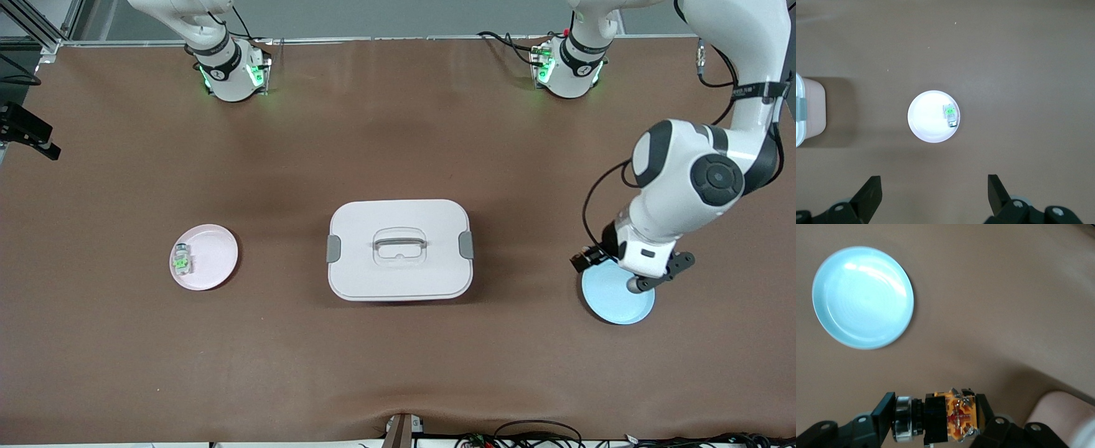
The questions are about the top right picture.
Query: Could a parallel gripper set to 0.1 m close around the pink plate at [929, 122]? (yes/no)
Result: No.
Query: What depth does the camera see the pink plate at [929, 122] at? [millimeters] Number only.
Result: 649
